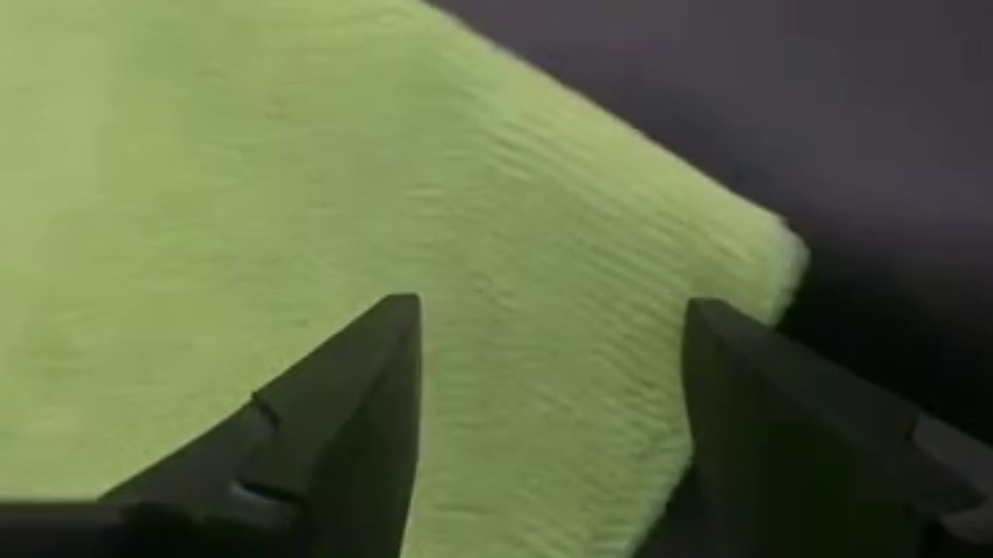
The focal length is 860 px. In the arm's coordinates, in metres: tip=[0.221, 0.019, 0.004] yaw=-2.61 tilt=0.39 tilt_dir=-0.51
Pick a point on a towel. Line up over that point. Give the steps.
Towel: at (754, 253)
Spot straight below the gripper: (574, 303)
Error right in the picture ~ 0.026 m
Error up in the picture ~ 0.008 m
Picture right, in the arm's axes = (cos(yaw), sin(yaw)) = (cos(-2.61), sin(-2.61)) = (-0.862, -0.507)
Picture up, in the arm's axes = (-sin(yaw), cos(yaw)) = (0.507, -0.862)
Move = error right * picture right + error up * picture up = 0.026 * (-0.862, -0.507) + 0.008 * (0.507, -0.862) = (-0.018, -0.020) m
Target = tip + move = (0.221, 0.019) + (-0.018, -0.020) = (0.203, -0.001) m
Distance to move = sqrt((-0.018)**2 + (-0.020)**2) = 0.027 m
Lined up already (within 0.02 m)? 0.027 >= 0.02, so no
